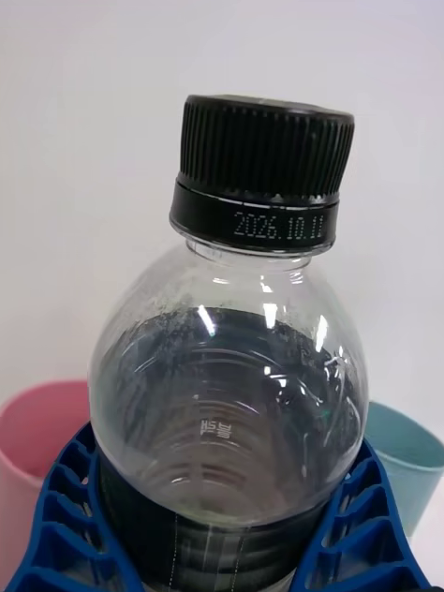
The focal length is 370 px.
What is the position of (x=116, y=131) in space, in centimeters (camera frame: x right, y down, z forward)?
(-13.1, -20.5, 45.8)

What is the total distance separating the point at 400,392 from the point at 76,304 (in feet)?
1.88

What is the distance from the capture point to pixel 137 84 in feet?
1.46

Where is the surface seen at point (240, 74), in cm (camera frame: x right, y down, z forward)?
(2.3, -27.8, 46.1)

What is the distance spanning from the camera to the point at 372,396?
0.65 meters

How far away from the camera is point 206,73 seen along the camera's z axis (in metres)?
0.46

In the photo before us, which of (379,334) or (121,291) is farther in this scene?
(379,334)

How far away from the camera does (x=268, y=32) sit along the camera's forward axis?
1.496ft

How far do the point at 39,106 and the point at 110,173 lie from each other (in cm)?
10.6

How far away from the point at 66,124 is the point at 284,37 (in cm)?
29.1

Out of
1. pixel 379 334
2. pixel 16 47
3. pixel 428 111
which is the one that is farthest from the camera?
pixel 379 334

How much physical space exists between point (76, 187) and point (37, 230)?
74 mm

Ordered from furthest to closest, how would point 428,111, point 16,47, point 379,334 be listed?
point 379,334 → point 428,111 → point 16,47

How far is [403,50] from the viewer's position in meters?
0.48

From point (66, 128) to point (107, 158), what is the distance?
2.25 inches

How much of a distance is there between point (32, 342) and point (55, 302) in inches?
2.55

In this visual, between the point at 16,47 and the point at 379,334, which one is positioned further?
the point at 379,334

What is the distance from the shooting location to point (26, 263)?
1.536ft

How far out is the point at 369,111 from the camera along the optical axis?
498 mm

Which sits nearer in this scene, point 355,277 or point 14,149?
point 14,149

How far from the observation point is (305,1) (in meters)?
0.45

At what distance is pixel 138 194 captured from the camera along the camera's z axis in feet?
1.56

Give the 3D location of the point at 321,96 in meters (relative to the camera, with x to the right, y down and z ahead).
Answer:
(0.131, -0.263, 0.484)
